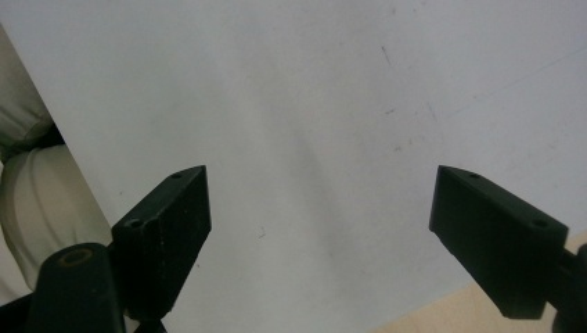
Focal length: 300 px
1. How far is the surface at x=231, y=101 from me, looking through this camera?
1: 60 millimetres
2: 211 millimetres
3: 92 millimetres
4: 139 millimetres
2
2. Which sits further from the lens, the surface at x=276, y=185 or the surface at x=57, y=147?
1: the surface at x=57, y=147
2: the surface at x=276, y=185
1
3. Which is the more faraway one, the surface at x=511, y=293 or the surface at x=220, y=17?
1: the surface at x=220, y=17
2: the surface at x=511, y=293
1
